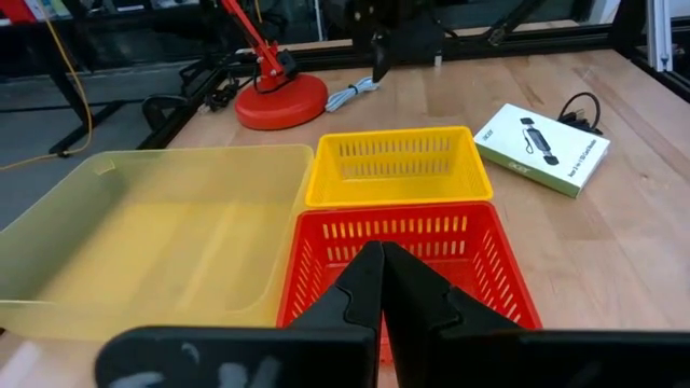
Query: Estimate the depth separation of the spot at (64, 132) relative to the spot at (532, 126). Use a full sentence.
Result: The depth of the spot at (64, 132) minus the depth of the spot at (532, 126) comes out to 226 cm.
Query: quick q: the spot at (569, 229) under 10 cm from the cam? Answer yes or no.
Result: No
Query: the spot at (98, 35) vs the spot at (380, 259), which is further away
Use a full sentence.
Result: Of the spot at (98, 35) and the spot at (380, 259), the camera is farther from the spot at (98, 35).
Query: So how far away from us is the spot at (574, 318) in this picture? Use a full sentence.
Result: Measured from the camera, the spot at (574, 318) is 25 cm away.
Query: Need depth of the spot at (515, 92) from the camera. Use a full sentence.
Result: As far as I can tell, the spot at (515, 92) is 52 cm from the camera.
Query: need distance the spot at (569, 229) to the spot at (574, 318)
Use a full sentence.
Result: The distance from the spot at (569, 229) to the spot at (574, 318) is 9 cm.
